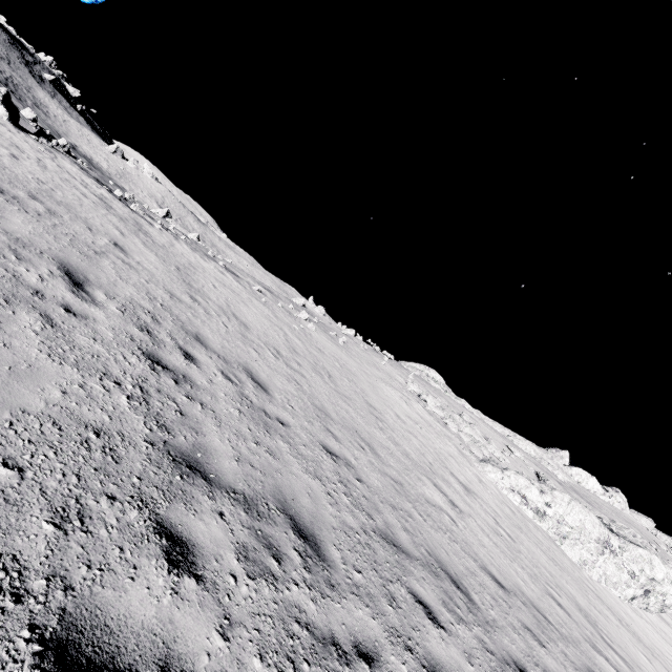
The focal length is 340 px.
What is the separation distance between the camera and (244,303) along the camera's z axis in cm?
1410

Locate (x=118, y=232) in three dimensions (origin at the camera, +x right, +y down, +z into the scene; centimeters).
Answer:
(-680, -323, 1049)

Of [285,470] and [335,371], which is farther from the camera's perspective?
[335,371]

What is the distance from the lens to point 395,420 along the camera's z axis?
14.9 meters

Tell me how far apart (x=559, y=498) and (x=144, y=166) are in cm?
9644

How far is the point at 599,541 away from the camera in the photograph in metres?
16.3

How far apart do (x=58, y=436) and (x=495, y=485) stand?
1878 cm

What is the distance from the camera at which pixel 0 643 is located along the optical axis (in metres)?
1.76

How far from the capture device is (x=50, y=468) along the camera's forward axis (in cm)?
274

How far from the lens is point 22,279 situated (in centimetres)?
481

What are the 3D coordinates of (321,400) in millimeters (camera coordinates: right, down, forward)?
(-445, 2025, 10539)

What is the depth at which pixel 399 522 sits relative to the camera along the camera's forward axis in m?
7.05

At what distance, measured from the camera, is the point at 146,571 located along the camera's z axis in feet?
8.54

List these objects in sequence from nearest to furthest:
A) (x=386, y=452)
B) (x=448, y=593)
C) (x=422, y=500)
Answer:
(x=448, y=593), (x=422, y=500), (x=386, y=452)

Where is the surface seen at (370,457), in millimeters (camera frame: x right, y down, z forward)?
(939, 3339, 9250)

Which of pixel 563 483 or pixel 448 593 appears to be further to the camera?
pixel 563 483

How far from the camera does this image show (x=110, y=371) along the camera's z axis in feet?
14.6

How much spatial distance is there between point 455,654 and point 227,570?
374 centimetres

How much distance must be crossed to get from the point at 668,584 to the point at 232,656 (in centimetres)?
2303

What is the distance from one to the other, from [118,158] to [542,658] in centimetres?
9931

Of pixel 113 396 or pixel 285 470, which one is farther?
pixel 285 470

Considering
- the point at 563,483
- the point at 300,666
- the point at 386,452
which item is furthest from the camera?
the point at 563,483

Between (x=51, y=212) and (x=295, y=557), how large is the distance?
9234mm
